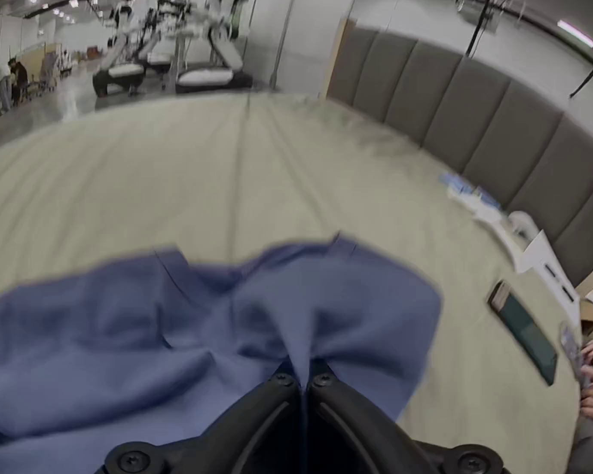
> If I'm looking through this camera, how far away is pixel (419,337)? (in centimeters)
14.0 centimeters
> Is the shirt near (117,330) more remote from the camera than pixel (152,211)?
no
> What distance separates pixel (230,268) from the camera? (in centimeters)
17.7 centimeters
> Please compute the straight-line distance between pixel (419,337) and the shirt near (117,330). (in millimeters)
196 millimeters
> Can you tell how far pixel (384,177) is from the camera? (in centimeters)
38.5 centimeters
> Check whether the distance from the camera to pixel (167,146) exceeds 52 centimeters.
no
